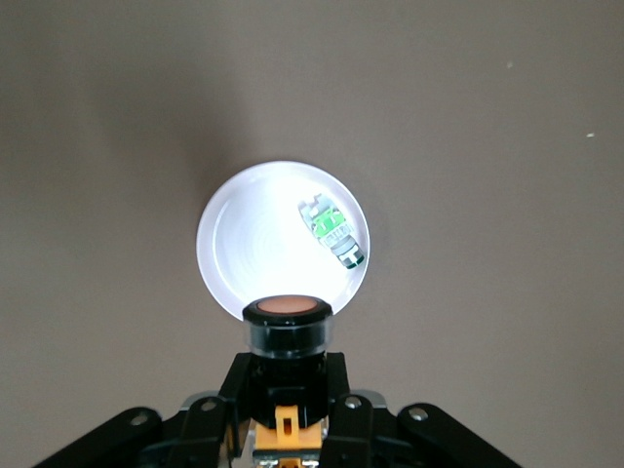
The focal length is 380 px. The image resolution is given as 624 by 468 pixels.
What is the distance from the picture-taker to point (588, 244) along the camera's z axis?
1.491ft

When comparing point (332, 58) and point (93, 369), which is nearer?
point (332, 58)

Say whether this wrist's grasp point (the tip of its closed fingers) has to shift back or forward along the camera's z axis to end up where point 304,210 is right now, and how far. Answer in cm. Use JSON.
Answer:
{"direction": "forward", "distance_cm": 23.6}

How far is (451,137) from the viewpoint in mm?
417

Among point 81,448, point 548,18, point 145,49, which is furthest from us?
point 548,18

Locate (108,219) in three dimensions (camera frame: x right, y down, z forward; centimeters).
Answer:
(-21.8, -1.7, 39.8)

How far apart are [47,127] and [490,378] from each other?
1.902 feet

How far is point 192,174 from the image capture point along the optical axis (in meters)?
0.40

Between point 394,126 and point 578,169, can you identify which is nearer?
point 394,126

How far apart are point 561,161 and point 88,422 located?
627 mm

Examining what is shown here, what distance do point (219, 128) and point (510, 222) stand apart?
1.135ft

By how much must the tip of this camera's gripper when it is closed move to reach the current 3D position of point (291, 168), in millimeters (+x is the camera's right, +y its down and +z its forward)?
(-13, -130, 230)

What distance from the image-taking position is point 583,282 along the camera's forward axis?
46.3 centimetres

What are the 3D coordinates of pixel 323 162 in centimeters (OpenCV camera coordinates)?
(1.0, -7.9, 40.9)

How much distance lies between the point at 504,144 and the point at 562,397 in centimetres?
33.8

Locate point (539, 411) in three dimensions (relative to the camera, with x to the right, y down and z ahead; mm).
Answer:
(295, 231, 488)

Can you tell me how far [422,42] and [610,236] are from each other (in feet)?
1.07

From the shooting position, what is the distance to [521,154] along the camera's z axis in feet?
1.40

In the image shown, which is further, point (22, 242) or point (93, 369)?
point (93, 369)

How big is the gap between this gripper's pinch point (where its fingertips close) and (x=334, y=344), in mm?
293

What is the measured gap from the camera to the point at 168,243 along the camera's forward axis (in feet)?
1.34

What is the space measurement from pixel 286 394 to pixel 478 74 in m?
0.41

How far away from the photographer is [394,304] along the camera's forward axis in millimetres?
444

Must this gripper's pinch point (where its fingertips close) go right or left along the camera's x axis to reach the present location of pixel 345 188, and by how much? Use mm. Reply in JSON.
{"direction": "right", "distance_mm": 44}

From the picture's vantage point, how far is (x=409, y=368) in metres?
0.46

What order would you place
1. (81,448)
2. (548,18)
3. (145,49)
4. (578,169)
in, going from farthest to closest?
1. (578,169)
2. (548,18)
3. (145,49)
4. (81,448)

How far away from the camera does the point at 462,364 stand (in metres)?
0.47
